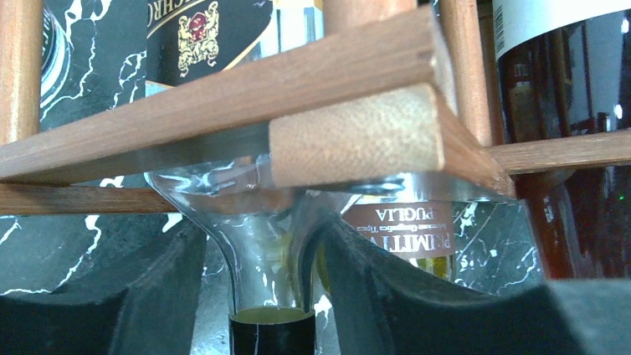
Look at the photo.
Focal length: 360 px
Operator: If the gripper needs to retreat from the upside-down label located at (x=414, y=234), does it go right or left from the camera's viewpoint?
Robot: left
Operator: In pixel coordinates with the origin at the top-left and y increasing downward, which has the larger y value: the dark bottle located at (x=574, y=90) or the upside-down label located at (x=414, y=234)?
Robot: the upside-down label
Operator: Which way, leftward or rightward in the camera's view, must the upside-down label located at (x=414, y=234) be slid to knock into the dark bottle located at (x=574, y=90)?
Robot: rightward
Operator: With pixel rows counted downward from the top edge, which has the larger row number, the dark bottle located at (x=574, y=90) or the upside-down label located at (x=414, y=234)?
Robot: the upside-down label
